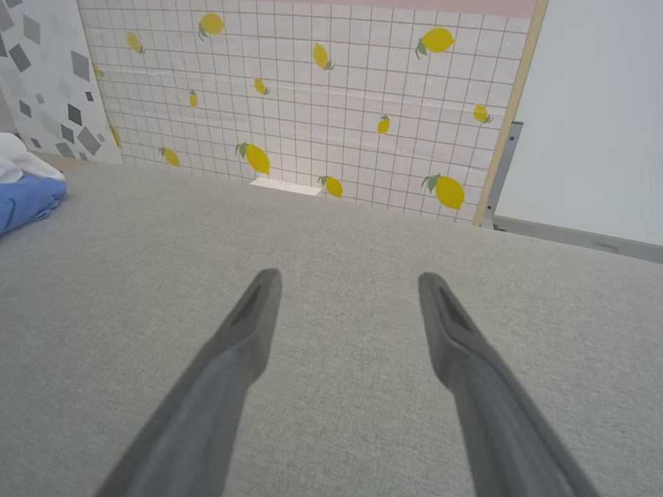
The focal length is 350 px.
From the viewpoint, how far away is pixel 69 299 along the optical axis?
32.2cm

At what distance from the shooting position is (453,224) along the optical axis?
1.534 feet

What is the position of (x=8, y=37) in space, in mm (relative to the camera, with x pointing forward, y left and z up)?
(1160, 1114, 727)

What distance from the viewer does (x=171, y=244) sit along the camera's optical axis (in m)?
0.393

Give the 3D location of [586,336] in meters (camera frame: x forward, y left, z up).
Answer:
(0.302, -0.225, -0.078)

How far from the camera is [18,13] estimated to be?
109.8 cm

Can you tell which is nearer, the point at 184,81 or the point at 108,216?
the point at 108,216

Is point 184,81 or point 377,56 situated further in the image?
point 184,81

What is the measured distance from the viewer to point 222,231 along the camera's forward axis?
42.0 centimetres

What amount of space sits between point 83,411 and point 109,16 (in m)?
1.208

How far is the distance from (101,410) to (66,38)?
1.341m

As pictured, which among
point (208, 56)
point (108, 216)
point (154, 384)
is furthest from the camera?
point (208, 56)

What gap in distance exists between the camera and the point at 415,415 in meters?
0.239

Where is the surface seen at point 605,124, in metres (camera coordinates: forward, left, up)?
(0.905, -0.732, 0.332)

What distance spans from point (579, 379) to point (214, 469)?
29.8 cm

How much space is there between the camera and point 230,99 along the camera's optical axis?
1026mm

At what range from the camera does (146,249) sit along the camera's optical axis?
1.265ft

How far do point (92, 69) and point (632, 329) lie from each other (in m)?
1.479

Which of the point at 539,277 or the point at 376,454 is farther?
the point at 539,277

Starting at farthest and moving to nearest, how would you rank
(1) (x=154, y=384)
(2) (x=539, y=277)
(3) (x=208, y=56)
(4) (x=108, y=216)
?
1. (3) (x=208, y=56)
2. (4) (x=108, y=216)
3. (2) (x=539, y=277)
4. (1) (x=154, y=384)

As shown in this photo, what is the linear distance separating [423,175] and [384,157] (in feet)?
0.390

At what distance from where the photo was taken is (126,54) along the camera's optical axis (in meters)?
1.057

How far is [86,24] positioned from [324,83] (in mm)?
785
